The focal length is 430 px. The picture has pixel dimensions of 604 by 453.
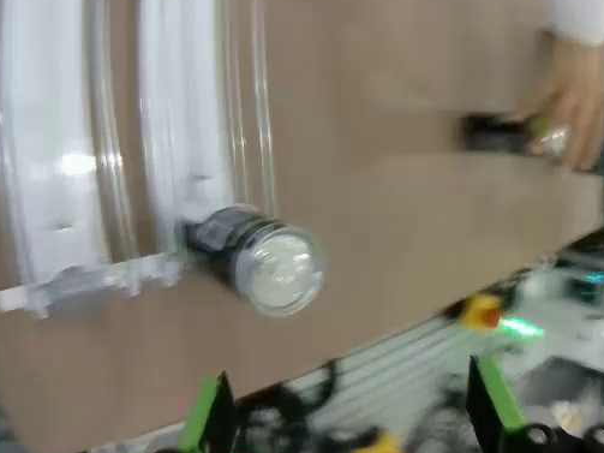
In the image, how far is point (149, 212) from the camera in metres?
0.347

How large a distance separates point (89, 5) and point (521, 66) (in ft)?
2.097

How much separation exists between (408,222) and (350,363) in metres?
0.291

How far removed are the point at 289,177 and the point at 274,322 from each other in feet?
0.483

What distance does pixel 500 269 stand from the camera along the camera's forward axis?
65.7cm

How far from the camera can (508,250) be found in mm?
664

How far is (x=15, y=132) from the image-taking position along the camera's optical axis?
275mm

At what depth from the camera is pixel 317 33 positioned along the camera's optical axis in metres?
0.412

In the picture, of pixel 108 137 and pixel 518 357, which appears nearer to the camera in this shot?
pixel 108 137

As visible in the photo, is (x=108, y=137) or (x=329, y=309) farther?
(x=329, y=309)

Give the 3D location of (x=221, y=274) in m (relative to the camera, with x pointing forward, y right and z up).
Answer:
(0.268, -0.051, -0.030)

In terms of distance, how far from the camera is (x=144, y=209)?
13.58 inches

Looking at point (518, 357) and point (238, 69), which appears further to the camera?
point (518, 357)

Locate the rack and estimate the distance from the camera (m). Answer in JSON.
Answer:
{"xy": [57, 124], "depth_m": 0.292}

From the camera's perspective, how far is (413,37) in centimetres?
48.4

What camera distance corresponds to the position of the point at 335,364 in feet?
2.204

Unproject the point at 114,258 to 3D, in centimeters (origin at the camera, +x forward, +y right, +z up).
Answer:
(33.4, -15.4, -2.5)

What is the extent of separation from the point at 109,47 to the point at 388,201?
0.338 m
